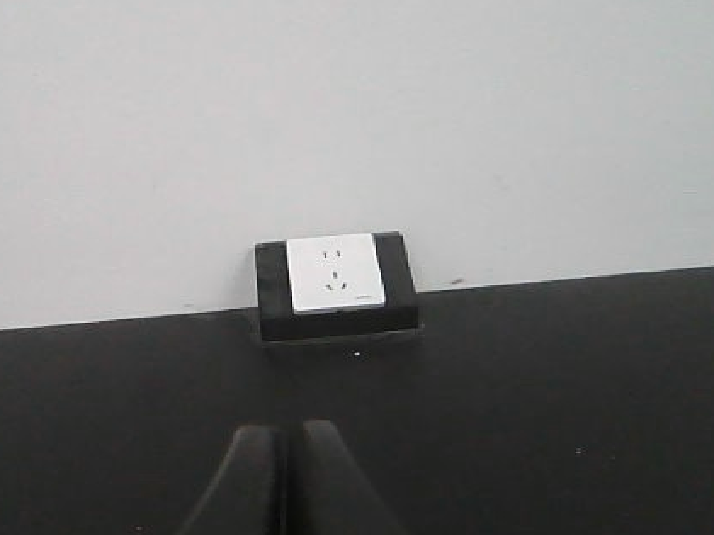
From the lens, the surface at <223, 157> is about seventy-nine centimetres away.
Along the camera's viewing axis, the surface at <274, 211> is eighty-one centimetres out.
The surface at <657, 191> has a depth from the camera of eighty-five centimetres.
By my estimate, the surface at <277, 7> is seventy-four centimetres from the camera.
The scene depth at the surface at <395, 248> is eighty-one centimetres.
The estimated depth of the surface at <279, 226> from the camera is eighty-two centimetres.
From where the picture was taken, the surface at <175, 282> is about eighty-two centimetres away.
The surface at <223, 157> and the surface at <279, 226> sit about nine centimetres from each other.
